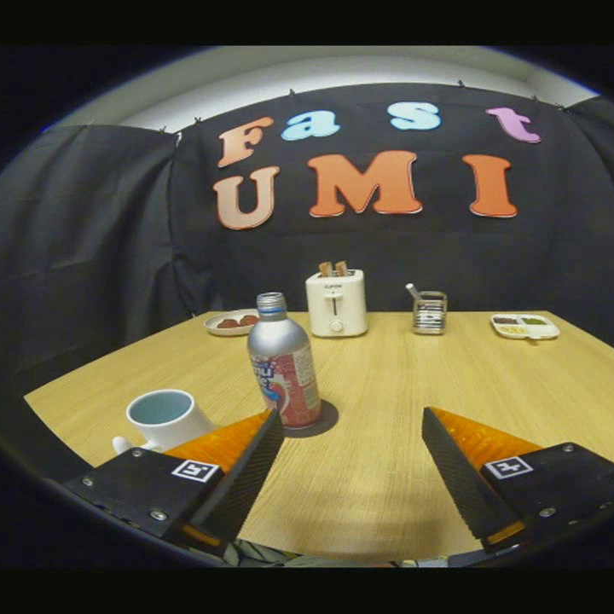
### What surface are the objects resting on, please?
A light wood-grain tabletop

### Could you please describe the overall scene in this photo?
A two-jawed gripper reaches over a table that holds a mug, a bottle, a toaster with bread in it, a small metal item, and a couple of dishes of food. Black curtains hang behind the table, with large colourful letters spelling "Fast UMI" on them.

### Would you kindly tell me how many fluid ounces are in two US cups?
Two US cups contain 16 US fluid ounces.

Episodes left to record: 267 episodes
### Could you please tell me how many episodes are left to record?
267 episodes

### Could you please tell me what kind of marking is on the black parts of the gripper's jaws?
Square black-and-white marker tags

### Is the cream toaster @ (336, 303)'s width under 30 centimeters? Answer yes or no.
yes

